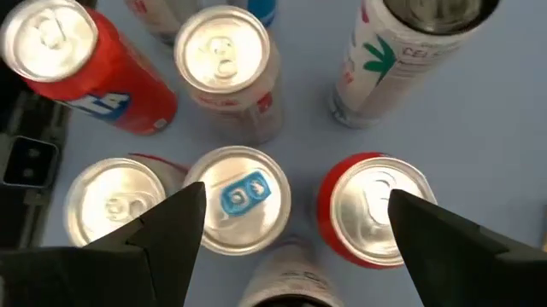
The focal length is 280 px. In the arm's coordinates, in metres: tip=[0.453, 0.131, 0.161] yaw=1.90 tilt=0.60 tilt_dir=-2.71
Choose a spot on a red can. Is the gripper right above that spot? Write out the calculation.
Red can: at (361, 179)
Going straight down, the gripper lands at: (298, 213)
Error right in the image ≈ 0.031 m
Error up in the image ≈ 0.014 m
Image right, in the arm's axes = (cos(yaw), sin(yaw)) = (cos(1.90), sin(1.90)) = (-0.323, 0.946)
Image up, in the arm's axes = (-sin(yaw), cos(yaw)) = (-0.946, -0.323)
Move = error right × image right + error up × image up = 0.031 × (-0.323, 0.946) + 0.014 × (-0.946, -0.323) = (-0.023, 0.025) m
New position = tip + move = (0.453, 0.131) + (-0.023, 0.025) = (0.430, 0.156) m
Length of the move = √((-0.023)² + 0.025²) = 0.034 m
Lined up (within 0.02 m)? 0.034 ≥ 0.02, so no
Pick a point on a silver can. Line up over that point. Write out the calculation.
Silver can: at (226, 55)
Going straight down, the gripper lands at: (298, 213)
Error right in the image ≈ -0.041 m
Error up in the image ≈ 0.086 m
Image right, in the arm's axes = (cos(yaw), sin(yaw)) = (cos(1.90), sin(1.90)) = (-0.323, 0.946)
Image up, in the arm's axes = (-sin(yaw), cos(yaw)) = (-0.946, -0.323)
Move = error right × image right + error up × image up = -0.041 × (-0.323, 0.946) + 0.086 × (-0.946, -0.323) = (-0.068, -0.067) m
New position = tip + move = (0.453, 0.131) + (-0.068, -0.067) = (0.385, 0.064) m
Length of the move = √((-0.068)² + (-0.067)²) = 0.095 m
Lined up already (within 0.02 m)? 0.095 ≥ 0.02, so no
